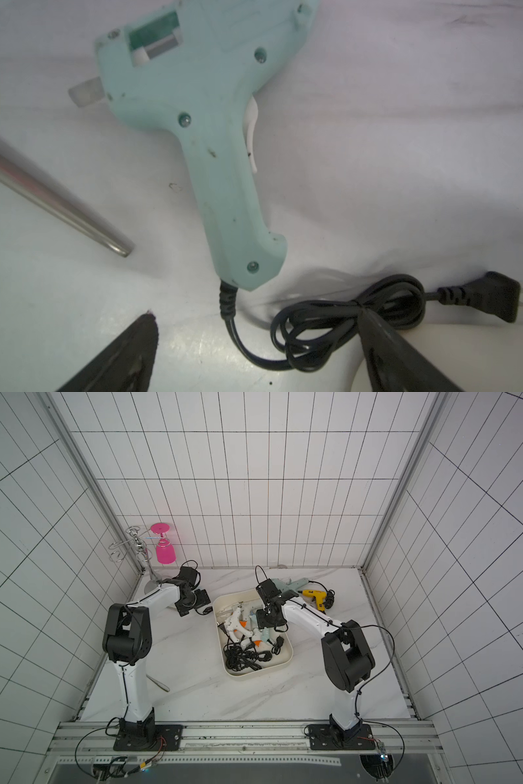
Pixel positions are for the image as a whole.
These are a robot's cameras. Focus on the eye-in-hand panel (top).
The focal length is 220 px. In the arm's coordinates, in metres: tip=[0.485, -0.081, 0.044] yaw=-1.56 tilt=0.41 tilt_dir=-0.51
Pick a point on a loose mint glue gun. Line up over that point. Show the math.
Loose mint glue gun: at (199, 136)
Where the gripper would land: (239, 284)
Error right in the image ≈ -0.019 m
Error up in the image ≈ 0.073 m
Image right, in the arm's axes = (cos(yaw), sin(yaw)) = (cos(-1.56), sin(-1.56)) = (0.011, -1.000)
Image up, in the arm's axes = (-sin(yaw), cos(yaw)) = (1.000, 0.011)
Move = error right · image right + error up · image up = -0.019 · (0.011, -1.000) + 0.073 · (1.000, 0.011) = (0.073, 0.020) m
New position = tip + move = (0.485, -0.081) + (0.073, 0.020) = (0.558, -0.061) m
Distance to move = √(0.073² + 0.020²) = 0.076 m
Lined up before moving (within 0.02 m)? 0.076 ≥ 0.02, so no
